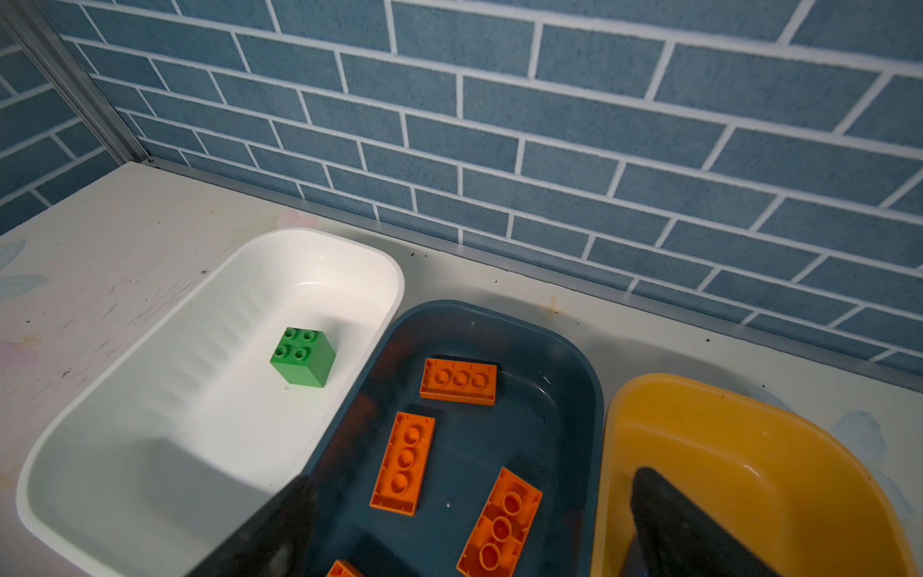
Which is farther from the robot gripper's fingertips: the orange lego at (x=495, y=544), or the blue brick at (x=812, y=167)?
The blue brick

which one's closer to the fingertips, the white container at (x=190, y=431) or the orange plate at (x=456, y=381)?
The orange plate

